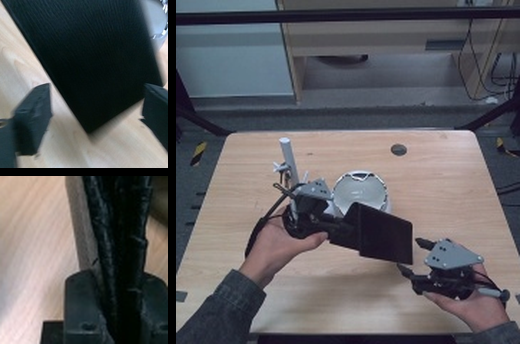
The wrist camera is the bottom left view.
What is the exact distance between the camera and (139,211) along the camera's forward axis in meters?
0.095

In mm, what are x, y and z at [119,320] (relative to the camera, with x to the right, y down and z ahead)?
(8, 15, 89)

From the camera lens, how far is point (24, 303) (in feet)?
0.910

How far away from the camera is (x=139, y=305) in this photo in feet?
0.291

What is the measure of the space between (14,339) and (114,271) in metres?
0.185

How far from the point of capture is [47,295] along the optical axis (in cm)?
28.6

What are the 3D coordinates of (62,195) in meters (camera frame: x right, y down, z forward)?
(-0.020, -0.058, 0.345)

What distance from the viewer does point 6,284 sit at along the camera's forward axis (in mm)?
282

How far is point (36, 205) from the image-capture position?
33.1cm

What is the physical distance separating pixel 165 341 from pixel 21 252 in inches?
9.29

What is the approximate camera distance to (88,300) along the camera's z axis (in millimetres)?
93

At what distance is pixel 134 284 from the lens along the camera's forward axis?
0.091 meters

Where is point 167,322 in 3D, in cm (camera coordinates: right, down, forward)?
(1.8, 1.4, 8.0)

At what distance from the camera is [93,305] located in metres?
0.090

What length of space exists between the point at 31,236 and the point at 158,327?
243mm
